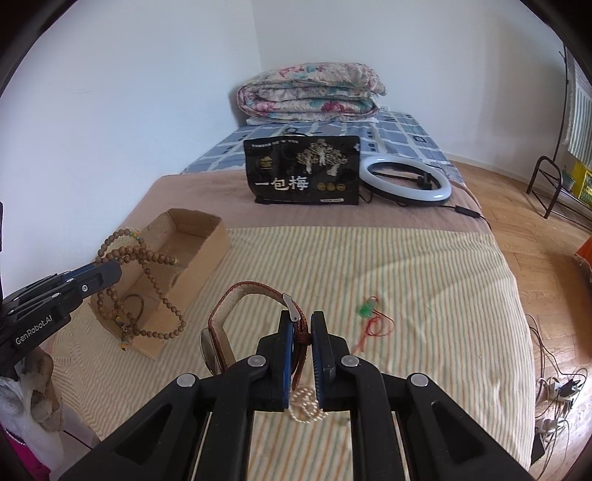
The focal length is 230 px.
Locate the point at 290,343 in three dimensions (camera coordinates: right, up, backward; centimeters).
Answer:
(-0.3, -3.7, -9.1)

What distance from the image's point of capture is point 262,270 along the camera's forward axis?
0.363 meters

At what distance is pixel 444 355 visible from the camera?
0.762ft

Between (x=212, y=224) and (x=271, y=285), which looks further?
(x=212, y=224)

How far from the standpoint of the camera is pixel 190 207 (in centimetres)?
53.1

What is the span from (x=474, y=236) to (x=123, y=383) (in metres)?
0.683

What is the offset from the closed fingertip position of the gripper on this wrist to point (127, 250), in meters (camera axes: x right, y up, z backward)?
(-0.147, 0.042, -0.027)

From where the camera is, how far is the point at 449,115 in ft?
3.618

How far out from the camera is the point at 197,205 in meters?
0.534

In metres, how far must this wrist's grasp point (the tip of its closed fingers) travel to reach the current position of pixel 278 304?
0.192

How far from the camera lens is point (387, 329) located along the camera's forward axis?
271 mm

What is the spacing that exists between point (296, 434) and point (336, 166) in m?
0.439

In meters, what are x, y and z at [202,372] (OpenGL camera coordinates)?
(-0.125, -0.152, -0.254)

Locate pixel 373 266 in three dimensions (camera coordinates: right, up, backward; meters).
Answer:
(0.118, -0.015, -0.341)

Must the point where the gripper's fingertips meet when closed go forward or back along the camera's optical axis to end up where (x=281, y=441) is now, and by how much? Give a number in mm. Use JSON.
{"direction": "forward", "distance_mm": 63}

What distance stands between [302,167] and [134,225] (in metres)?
0.474

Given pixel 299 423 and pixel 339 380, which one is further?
pixel 299 423

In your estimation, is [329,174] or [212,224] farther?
[329,174]

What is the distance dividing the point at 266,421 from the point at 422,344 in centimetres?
21.5

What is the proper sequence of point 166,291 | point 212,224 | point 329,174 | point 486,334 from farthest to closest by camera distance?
point 329,174, point 212,224, point 166,291, point 486,334

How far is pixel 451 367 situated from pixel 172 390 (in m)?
0.306

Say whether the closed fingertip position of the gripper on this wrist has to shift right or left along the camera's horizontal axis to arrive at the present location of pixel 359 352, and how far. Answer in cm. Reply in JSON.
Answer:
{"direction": "right", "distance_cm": 7.5}

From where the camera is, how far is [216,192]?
0.565m

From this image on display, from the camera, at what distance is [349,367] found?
7.5 centimetres

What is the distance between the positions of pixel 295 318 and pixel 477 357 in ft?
0.953

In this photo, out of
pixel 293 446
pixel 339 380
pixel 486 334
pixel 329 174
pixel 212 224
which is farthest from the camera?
pixel 329 174

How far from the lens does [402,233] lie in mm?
384
